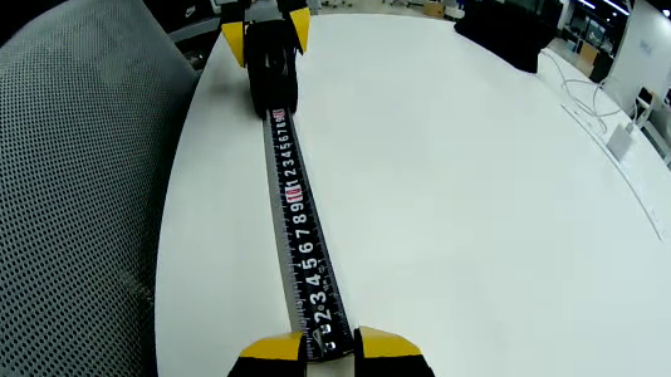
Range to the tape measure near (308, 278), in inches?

5.6 in

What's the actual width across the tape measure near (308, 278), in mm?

26 mm

